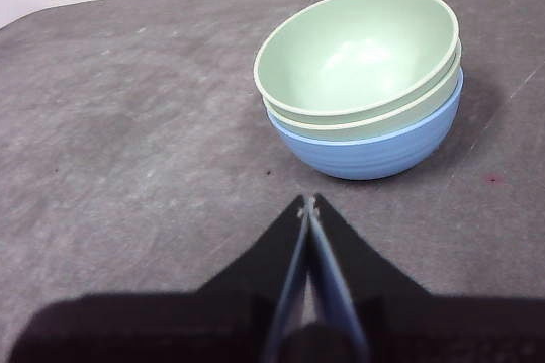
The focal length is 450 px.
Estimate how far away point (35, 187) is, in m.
0.408
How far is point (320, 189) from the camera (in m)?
0.322
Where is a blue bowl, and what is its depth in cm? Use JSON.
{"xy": [380, 156], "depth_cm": 27.3}
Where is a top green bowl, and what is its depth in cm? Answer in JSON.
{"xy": [363, 52], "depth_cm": 36.9}
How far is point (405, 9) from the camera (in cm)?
32.7
